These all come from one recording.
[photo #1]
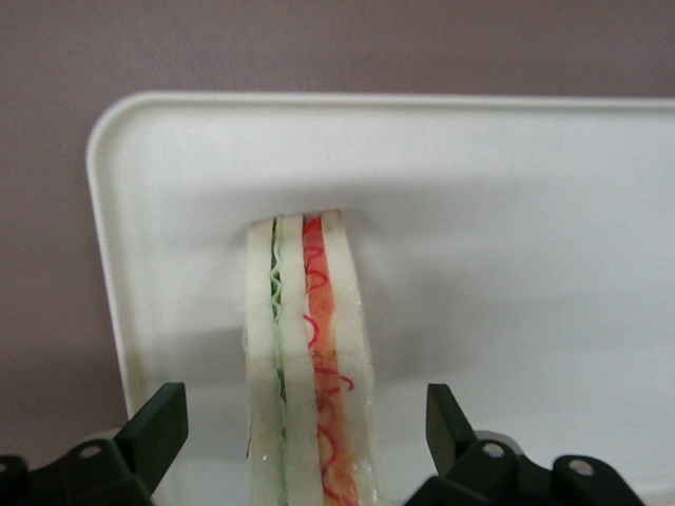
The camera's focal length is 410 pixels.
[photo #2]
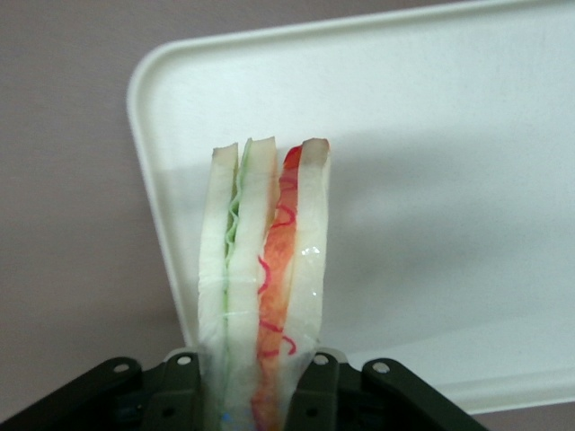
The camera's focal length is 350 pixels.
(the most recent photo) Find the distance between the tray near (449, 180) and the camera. 0.215 m
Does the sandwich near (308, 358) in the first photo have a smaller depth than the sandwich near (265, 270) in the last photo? no
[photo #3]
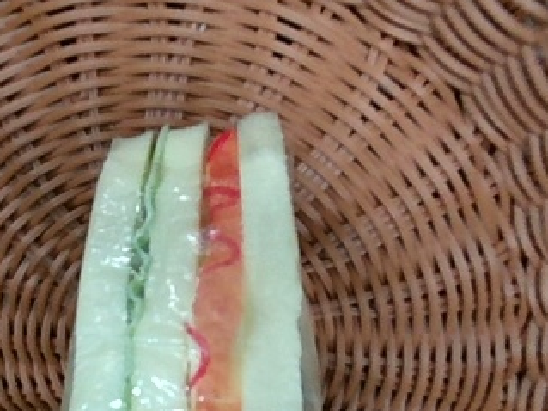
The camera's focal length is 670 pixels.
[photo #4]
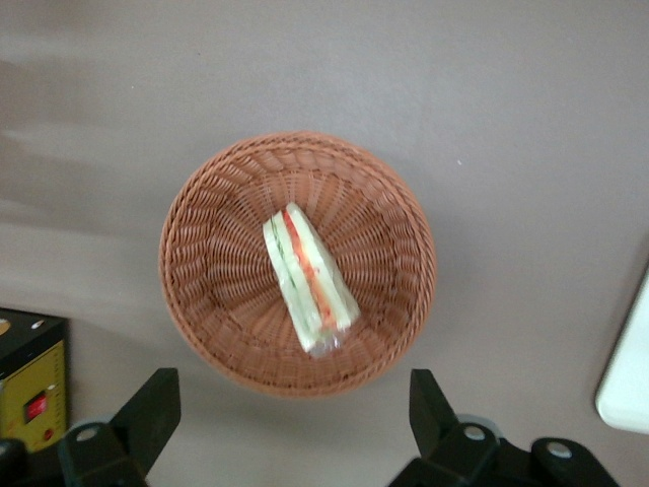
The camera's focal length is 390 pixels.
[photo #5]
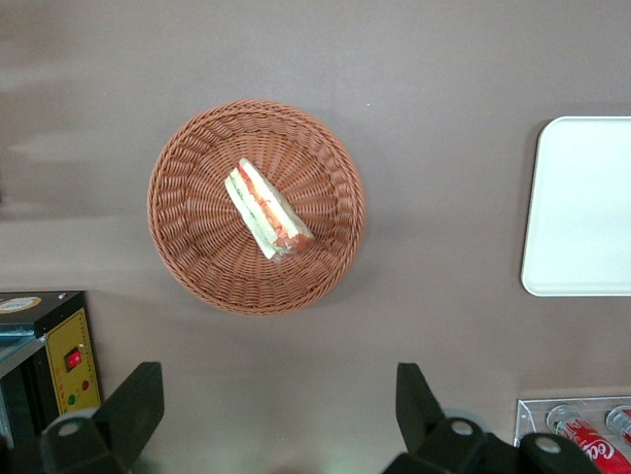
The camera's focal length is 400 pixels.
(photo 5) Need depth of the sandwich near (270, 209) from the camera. 0.490 m
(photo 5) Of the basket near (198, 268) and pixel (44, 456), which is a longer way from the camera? the basket near (198, 268)
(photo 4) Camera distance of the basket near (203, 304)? 0.458 m
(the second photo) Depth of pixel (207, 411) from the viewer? 0.112 m
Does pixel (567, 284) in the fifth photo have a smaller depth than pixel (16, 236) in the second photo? no
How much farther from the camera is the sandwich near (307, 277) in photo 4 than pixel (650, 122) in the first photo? 0.157 m
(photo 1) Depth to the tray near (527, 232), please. 0.226 m
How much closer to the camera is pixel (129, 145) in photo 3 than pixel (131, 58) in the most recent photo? 0.366 m
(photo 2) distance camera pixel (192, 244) 0.219 m
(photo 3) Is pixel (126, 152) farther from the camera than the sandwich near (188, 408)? yes
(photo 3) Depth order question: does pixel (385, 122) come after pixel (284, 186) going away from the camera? yes
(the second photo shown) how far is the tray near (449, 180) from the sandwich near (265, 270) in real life 0.147 m
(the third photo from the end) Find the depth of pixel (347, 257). 0.198 m
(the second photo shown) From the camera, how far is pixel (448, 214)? 0.221 m
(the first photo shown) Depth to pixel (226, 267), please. 0.210 m
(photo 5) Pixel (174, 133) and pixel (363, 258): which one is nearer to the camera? pixel (174, 133)
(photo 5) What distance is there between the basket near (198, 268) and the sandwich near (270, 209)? 0.166 m
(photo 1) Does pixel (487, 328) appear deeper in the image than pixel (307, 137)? yes
